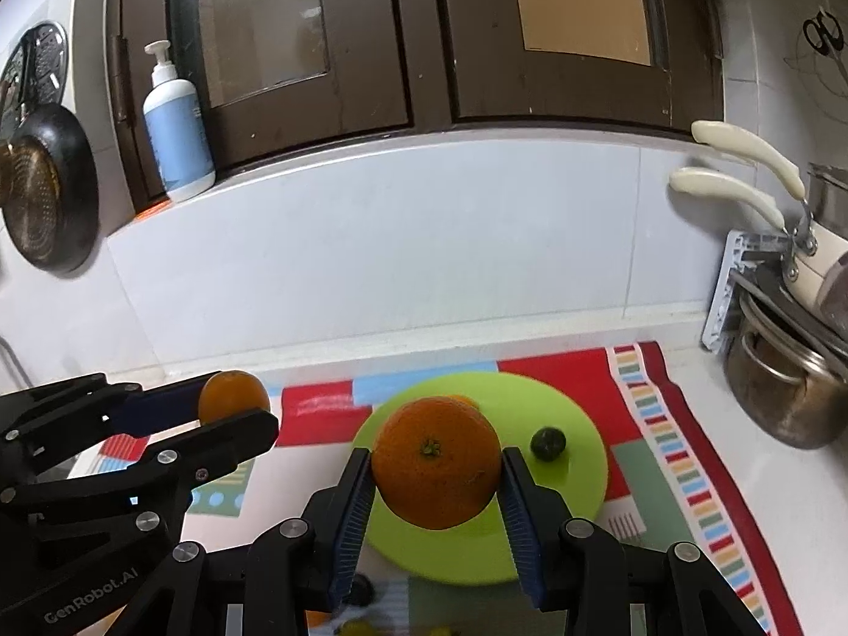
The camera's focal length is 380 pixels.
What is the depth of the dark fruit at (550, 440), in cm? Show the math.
Real size ~ 3.1 cm
Edge pixels: (535, 457), (561, 430)
Size in the image = sqrt((561 - 535)**2 + (457 - 430)**2) = 37 px
Distance = focal length * real size / size in the image = 380 * 3.1 / 37 = 31.8 cm
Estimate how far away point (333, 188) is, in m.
0.302
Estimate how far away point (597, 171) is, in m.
0.300
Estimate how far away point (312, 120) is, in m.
0.316
